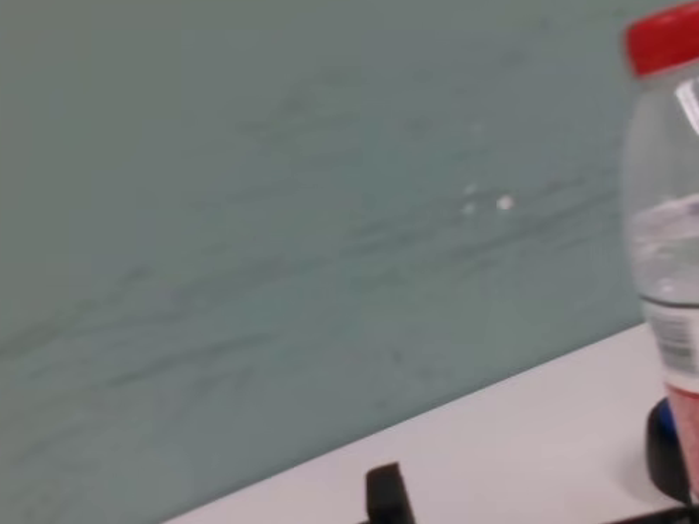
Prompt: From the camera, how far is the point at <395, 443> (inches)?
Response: The depth is 22.2in.

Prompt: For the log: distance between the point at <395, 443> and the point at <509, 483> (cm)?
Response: My estimate is 11.1cm.

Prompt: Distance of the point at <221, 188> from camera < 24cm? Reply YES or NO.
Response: NO.

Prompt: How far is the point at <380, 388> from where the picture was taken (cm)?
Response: Roughly 59.1cm.

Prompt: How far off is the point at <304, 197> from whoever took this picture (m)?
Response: 0.559m or so.

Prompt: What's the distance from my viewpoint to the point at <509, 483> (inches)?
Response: 18.5in.

